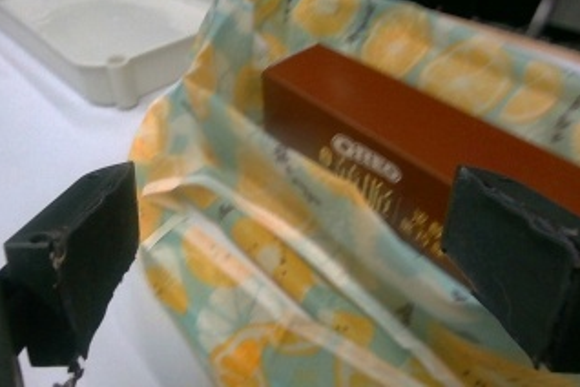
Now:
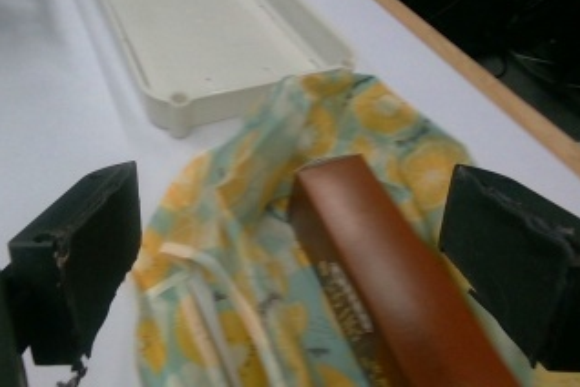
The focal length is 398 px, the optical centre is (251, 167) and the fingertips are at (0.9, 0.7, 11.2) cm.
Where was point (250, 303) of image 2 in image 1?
[263, 206]
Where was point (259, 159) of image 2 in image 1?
[220, 56]
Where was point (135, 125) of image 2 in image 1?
[77, 110]
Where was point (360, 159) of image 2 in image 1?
[320, 47]
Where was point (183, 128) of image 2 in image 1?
[130, 97]
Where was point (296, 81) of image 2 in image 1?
out of view
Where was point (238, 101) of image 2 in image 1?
[174, 60]
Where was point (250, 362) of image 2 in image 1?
[286, 257]
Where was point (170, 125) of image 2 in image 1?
[115, 96]
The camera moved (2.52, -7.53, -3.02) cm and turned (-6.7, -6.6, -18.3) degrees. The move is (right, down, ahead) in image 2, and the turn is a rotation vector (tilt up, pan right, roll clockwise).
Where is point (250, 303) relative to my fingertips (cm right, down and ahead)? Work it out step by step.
In image 1: (263, 206)
Lens distortion: small
Corrected for the turn = (263, 206) rotated by (6.7, 6.6, 18.3) degrees = (303, 169)
Parallax in y = 169 - 303 = -134 px
Pixels from centre = 169 - 167 = 2 px
Depth = (focal length * move down - pixels from centre * move ahead) / parallax = (398 * (-7.53) - 2 * (-3.02)) / (-134) = (-2996.94 - (-6.04)) / (-134) = -2990.9 / (-134) = 22.3 cm
Right of the camera = (x - centre x) * depth / focal length = (250 - 251) * 22.3 / 398 = -0.1 cm
Down from the camera = (y - centre y) * depth / focal length = (303 - 167) * 22.3 / 398 = 7.6 cm
Offset = (right, down, depth) - fingertips = (-0.1, 7.6, 22.3) - (0.9, 0.7, 11.2) = (-1.0, 6.9, 11.1) cm
Between the fingers? no
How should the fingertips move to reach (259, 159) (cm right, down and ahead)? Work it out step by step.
In image 1: (220, 56)
Lens distortion: small
Corrected for the turn = (220, 56) rotated by (6.7, 6.6, 18.3) degrees = (311, 7)
Parallax in y = 7 - 159 = -152 px
Pixels from centre = 7 - 167 = -160 px
Depth = (focal length * move down - pixels from centre * move ahead) / parallax = (398 * (-7.53) - (-160) * (-3.02)) / (-152) = (-2996.94 - 483.2) / (-152) = -3480.14 / (-152) = 22.9 cm
Right of the camera = (x - centre x) * depth / focal length = (259 - 251) * 22.9 / 398 = 0.5 cm
Down from the camera = (y - centre y) * depth / focal length = (159 - 167) * 22.9 / 398 = -0.5 cm
Offset = (right, down, depth) - fingertips = (0.5, -0.5, 22.9) - (0.9, 0.7, 11.2) = (-0.4, -1.2, 11.7) cm
Between the fingers? no
